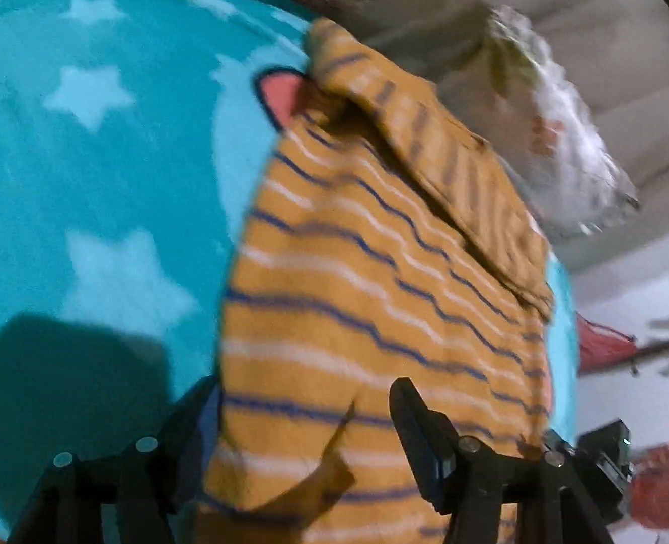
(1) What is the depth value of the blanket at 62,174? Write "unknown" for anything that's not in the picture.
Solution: Roughly 9.2 centimetres.
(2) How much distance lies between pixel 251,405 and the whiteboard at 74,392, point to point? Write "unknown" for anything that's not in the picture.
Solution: unknown
